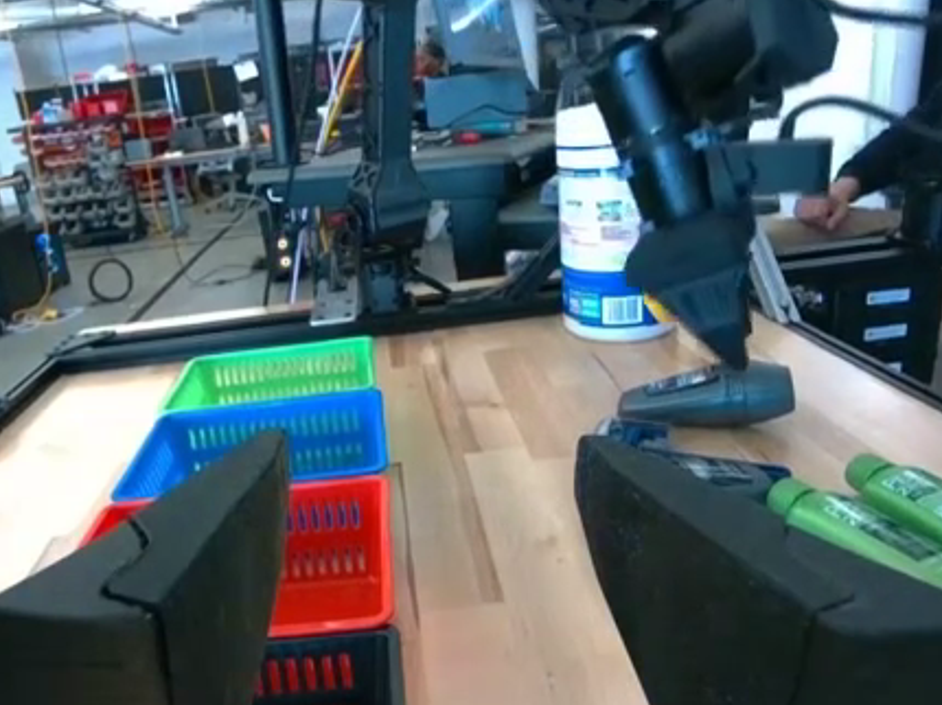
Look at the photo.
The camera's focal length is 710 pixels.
right shift needed to reach the black basket at (331, 677)? Write 1 for yes and 0 for no. 0
Distance the end effector must still advance to draw level with the black basket at (331, 677)? 4.1 inches
Up or down in my own frame, to aim at the black basket at (331, 677)? down
